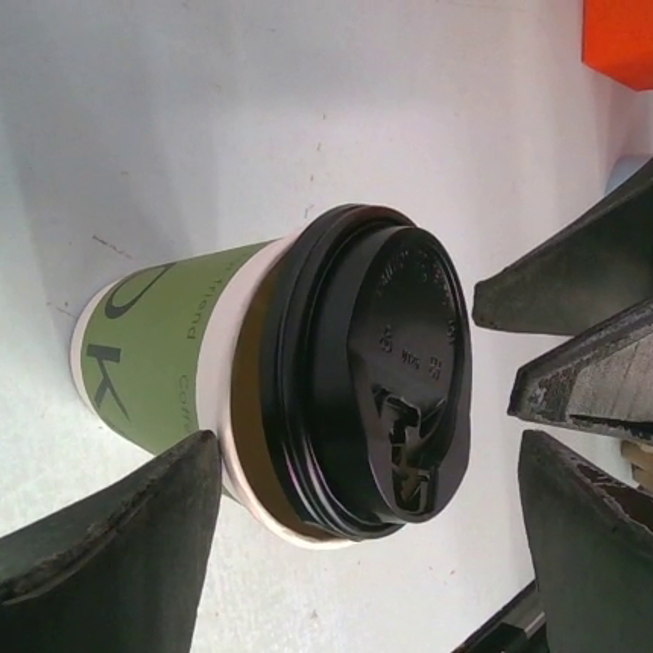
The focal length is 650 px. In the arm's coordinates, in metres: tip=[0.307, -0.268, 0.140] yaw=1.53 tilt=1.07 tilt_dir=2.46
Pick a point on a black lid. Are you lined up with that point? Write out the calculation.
Black lid: at (365, 357)
Going straight down, the gripper lands at: (368, 444)
Gap right in the picture ≈ 0.000 m
Gap up in the picture ≈ 0.020 m
Picture right, in the arm's axes = (cos(yaw), sin(yaw)) = (cos(1.53), sin(1.53)) = (0.041, 0.999)
Picture up, in the arm's axes = (-sin(yaw), cos(yaw)) = (-0.999, 0.041)
Move = gap right × picture right + gap up × picture up = 0.000 × (0.041, 0.999) + 0.020 × (-0.999, 0.041) = (-0.020, 0.001) m
Goal = tip + move = (0.307, -0.268) + (-0.020, 0.001) = (0.287, -0.267) m
Distance to move = √((-0.020)² + 0.001²) = 0.02002 m
Lined up (within 0.02 m)? 0.02002 ≥ 0.02, so no
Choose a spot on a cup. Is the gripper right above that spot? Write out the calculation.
Cup: at (284, 342)
Going straight down, the gripper lands at: (368, 444)
Gap right in the picture ≈ -0.017 m
Gap up in the picture ≈ 0.024 m
Picture right, in the arm's axes = (cos(yaw), sin(yaw)) = (cos(1.53), sin(1.53)) = (0.041, 0.999)
Picture up, in the arm's axes = (-sin(yaw), cos(yaw)) = (-0.999, 0.041)
Move = gap right × picture right + gap up × picture up = -0.017 × (0.041, 0.999) + 0.024 × (-0.999, 0.041) = (-0.025, -0.016) m
Goal = tip + move = (0.307, -0.268) + (-0.025, -0.016) = (0.282, -0.284) m
Distance to move = √((-0.025)² + (-0.016)²) = 0.030 m
Lined up (within 0.02 m)? 0.030 ≥ 0.02, so no
